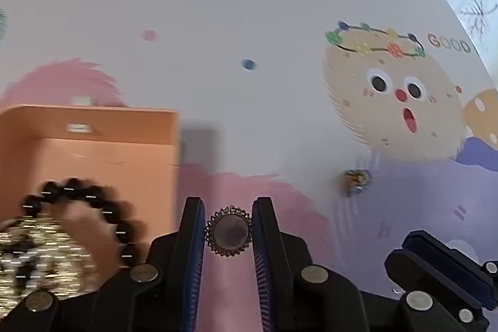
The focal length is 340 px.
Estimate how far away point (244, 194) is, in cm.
23.6
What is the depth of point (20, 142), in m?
0.213
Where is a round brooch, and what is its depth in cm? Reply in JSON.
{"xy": [228, 231], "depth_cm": 12.5}
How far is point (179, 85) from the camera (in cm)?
27.0
